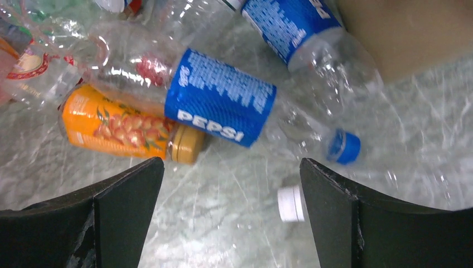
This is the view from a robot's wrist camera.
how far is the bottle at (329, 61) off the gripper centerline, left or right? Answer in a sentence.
The sideways correction needed to align the end effector with the bottle at (329, 61) is 7.6 cm right.
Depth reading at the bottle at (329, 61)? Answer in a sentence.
By my estimate, the bottle at (329, 61) is 19.3 cm from the camera.
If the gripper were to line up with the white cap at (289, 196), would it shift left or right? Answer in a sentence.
The white cap at (289, 196) is positioned to the gripper's right.
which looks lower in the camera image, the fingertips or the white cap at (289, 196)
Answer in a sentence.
In the camera image, the white cap at (289, 196) appears lower than the fingertips.
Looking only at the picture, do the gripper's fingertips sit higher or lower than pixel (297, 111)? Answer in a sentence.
The gripper's fingertips are lower in the picture.
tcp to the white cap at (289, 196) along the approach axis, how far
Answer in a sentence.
The approach depth from the fingertips to the white cap at (289, 196) is about 1.3 cm.
